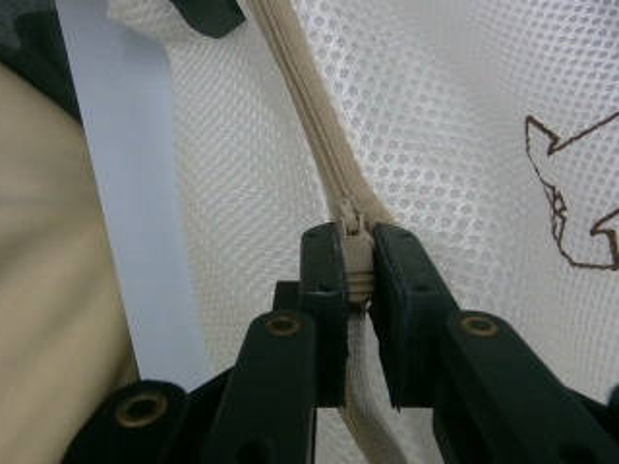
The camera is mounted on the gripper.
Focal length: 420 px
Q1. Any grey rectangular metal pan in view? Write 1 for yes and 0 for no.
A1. 0

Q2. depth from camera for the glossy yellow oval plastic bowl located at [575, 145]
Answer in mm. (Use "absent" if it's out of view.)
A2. absent

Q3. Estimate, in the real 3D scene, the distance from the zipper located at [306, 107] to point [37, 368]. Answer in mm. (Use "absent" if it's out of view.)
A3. ~179 mm.

